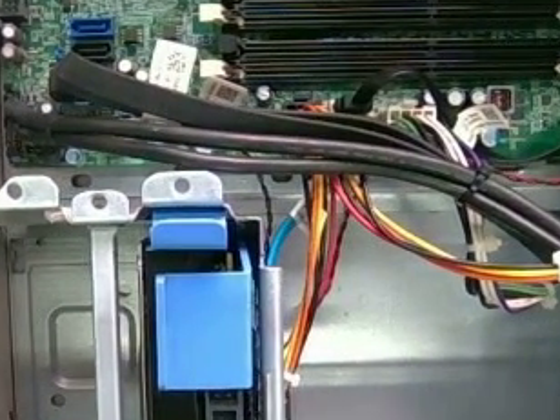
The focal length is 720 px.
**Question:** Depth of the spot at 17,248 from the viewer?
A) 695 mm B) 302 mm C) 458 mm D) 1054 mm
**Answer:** B)

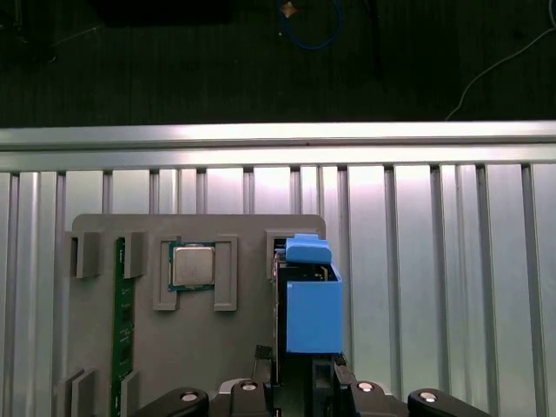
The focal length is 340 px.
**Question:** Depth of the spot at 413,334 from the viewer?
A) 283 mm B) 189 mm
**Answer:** A)

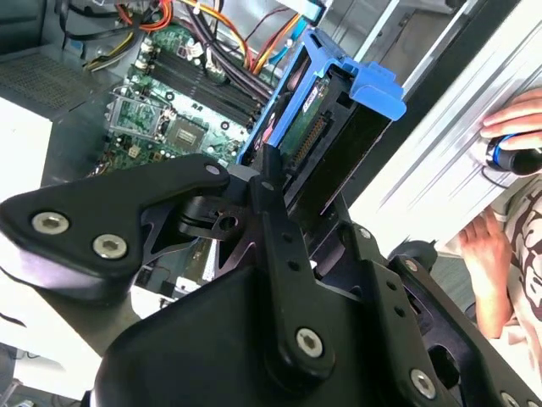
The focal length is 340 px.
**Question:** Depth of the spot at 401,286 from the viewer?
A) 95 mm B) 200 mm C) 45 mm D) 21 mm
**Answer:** A)

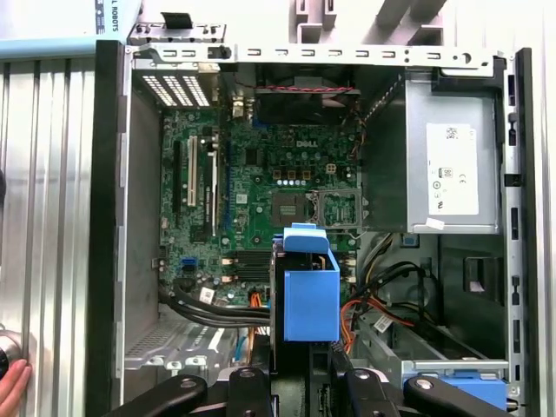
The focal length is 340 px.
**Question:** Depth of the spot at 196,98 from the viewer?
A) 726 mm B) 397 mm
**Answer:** B)

